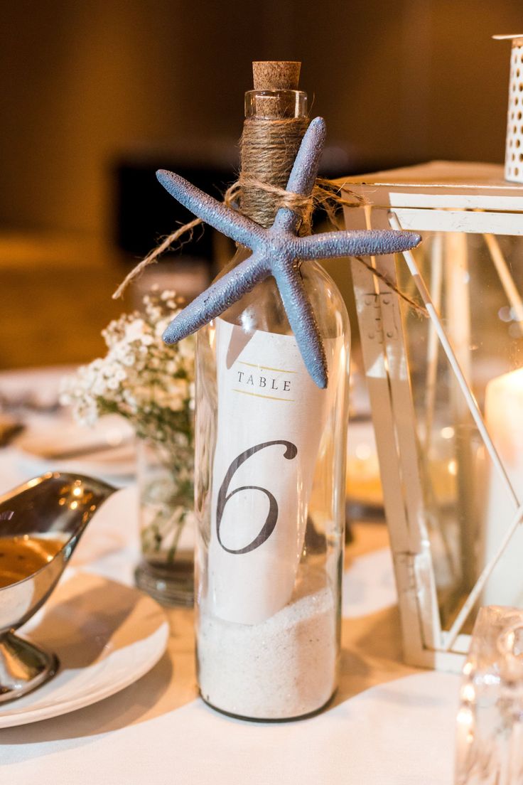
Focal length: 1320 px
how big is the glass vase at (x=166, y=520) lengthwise Approx. 98 millimeters.
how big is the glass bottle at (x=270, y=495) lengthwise Approx. 303 millimeters.
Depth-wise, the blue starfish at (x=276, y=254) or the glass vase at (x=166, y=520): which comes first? The blue starfish.
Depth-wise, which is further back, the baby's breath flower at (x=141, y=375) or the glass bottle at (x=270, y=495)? The baby's breath flower.
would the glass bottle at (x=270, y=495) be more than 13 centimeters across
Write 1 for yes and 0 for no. 0
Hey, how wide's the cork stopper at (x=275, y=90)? Approx. 25 millimeters.
